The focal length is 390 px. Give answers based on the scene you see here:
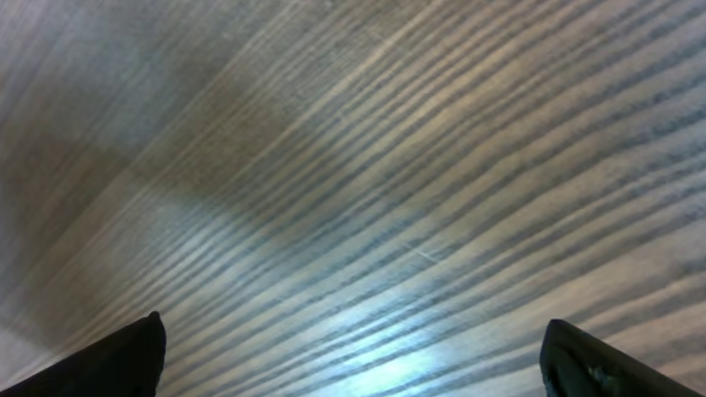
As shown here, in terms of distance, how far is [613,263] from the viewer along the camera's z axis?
0.129 meters

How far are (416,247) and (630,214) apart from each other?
70 mm

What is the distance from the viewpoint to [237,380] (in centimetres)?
20.4

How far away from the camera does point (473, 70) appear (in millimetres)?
126

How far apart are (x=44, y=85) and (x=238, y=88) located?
0.372 feet

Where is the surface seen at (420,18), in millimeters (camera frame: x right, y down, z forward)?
(22, -59, 127)

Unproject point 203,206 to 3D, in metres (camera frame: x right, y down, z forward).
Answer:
(-0.068, 0.004, 0.179)

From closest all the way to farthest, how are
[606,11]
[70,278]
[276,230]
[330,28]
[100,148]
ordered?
[606,11]
[330,28]
[276,230]
[100,148]
[70,278]

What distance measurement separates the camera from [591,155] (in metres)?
0.122

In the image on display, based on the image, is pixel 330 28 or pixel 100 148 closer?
pixel 330 28

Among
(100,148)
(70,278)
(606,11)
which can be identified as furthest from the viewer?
(70,278)

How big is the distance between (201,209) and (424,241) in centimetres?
10.3

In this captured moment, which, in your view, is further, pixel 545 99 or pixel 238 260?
pixel 238 260

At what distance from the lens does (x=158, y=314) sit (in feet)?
0.690

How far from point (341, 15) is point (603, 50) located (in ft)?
0.272

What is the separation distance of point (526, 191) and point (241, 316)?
0.140 m

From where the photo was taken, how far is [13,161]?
215 mm

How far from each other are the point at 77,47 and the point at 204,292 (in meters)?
0.128

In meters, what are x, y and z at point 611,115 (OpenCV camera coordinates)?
(0.078, -0.025, 0.117)

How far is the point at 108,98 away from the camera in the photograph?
0.180 meters

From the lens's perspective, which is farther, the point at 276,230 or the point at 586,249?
the point at 276,230

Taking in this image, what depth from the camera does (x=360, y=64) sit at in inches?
5.41

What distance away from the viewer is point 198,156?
172mm
